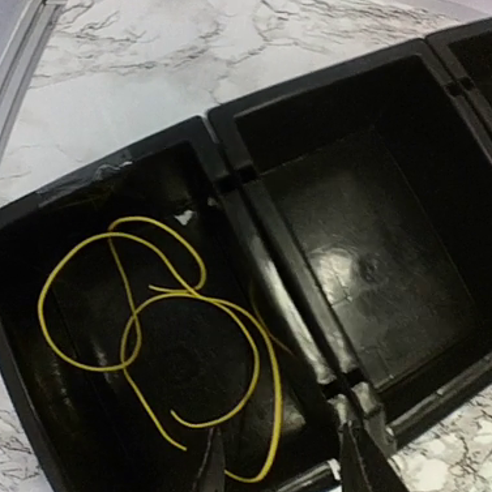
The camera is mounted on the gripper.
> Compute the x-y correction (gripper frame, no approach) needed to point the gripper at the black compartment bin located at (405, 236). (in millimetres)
It's 75 millimetres right and 29 millimetres down in the gripper's frame.
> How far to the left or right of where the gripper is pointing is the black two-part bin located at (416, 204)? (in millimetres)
84 millimetres right.
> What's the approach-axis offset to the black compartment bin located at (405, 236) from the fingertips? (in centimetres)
About 16.8 centimetres, forward only.
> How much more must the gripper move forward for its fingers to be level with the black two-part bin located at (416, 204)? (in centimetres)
Roughly 18.2 centimetres ahead of the tips.
